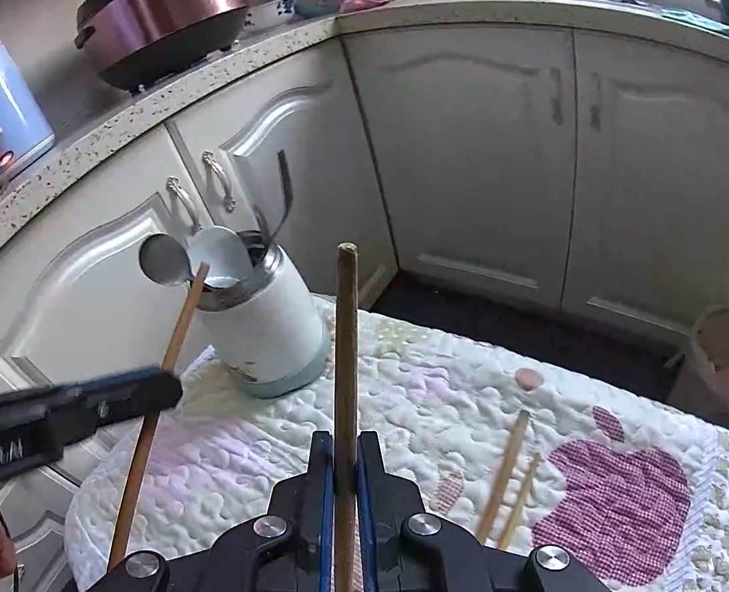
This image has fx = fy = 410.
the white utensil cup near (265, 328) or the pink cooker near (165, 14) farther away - The pink cooker
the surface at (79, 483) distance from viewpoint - 0.459 m
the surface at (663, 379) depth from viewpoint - 0.779 m
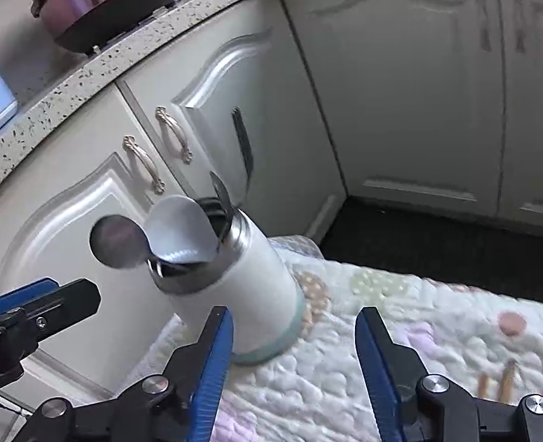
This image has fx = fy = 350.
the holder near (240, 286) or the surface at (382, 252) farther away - The surface at (382, 252)
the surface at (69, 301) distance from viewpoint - 0.146 m
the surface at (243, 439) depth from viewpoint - 0.252 m
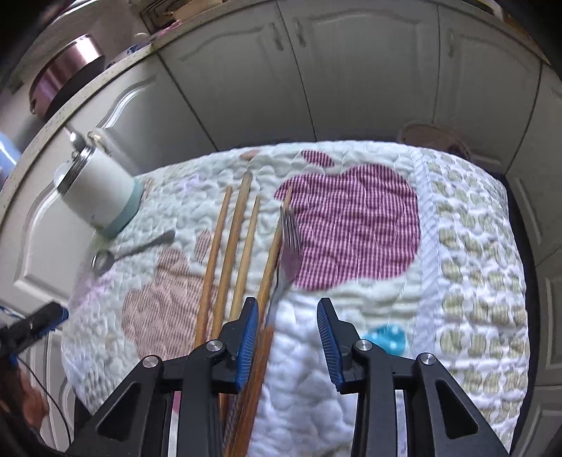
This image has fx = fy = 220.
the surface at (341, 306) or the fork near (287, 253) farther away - The fork near (287, 253)
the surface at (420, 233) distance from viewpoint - 0.142 m
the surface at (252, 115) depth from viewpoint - 0.717 m
